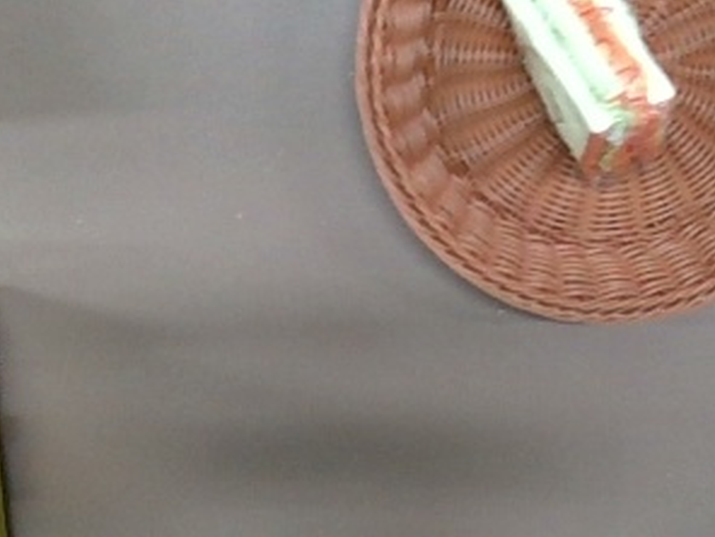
Does the sandwich at (x=580, y=44) fall at a range of less than 80 centimeters from the camera? (yes/no) -> Yes
i need the depth for point (x=54, y=22)
(Unit: cm) -> 60.1 centimeters
How far from the camera would you say point (x=370, y=97) is, in cm? -> 54.0 centimeters
Depth estimate for the basket at (x=440, y=177), please. (Unit: cm) -> 57.5 centimeters
I'm wondering how far the sandwich at (x=580, y=44) is from the basket at (x=440, y=177). (Unit: cm) -> 13.1 centimeters
Length of the straight line joining point (x=392, y=226) and point (x=527, y=318), in cm? -> 10.7 centimeters
